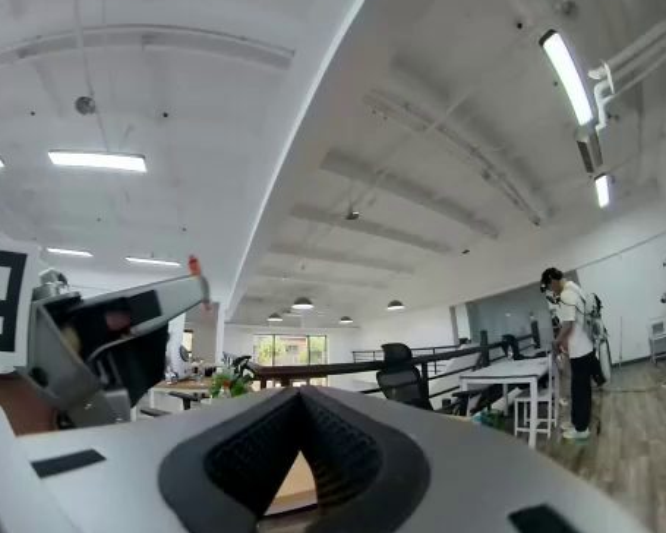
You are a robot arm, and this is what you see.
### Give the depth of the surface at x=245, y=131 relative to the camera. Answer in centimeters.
Looks like 248.7 cm.

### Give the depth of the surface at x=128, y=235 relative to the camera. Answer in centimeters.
Looks like 415.7 cm.

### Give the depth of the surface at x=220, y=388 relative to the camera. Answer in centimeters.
Looks like 82.1 cm.

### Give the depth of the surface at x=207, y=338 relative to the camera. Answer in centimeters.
Looks like 535.5 cm.

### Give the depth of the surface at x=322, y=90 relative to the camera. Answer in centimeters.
Looks like 83.8 cm.

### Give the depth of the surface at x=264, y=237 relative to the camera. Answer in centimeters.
Looks like 206.4 cm.

